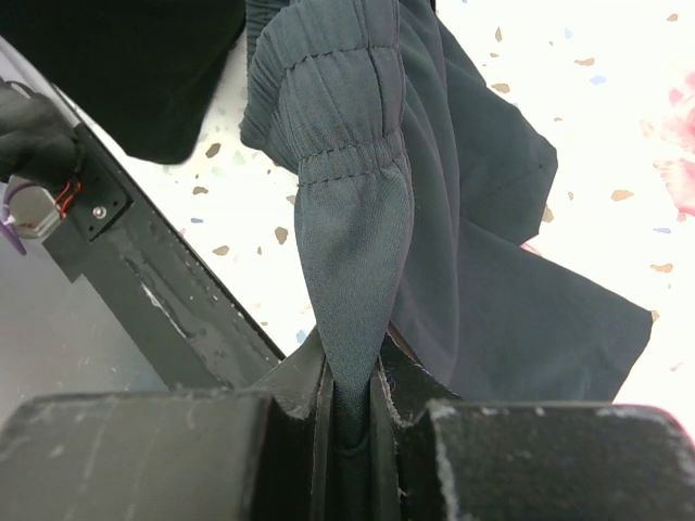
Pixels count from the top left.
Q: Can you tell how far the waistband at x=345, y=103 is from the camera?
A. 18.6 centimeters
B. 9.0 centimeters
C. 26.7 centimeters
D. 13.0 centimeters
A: B
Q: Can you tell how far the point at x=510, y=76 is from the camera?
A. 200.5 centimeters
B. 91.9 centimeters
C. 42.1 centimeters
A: C
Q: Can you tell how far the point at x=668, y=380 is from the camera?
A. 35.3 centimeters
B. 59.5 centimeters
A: A
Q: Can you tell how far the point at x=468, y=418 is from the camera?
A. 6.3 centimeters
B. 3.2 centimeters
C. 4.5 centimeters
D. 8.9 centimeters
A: B
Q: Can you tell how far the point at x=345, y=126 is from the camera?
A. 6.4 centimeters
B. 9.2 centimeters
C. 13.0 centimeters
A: B
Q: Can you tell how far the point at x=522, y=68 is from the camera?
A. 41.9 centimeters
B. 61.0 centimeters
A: A
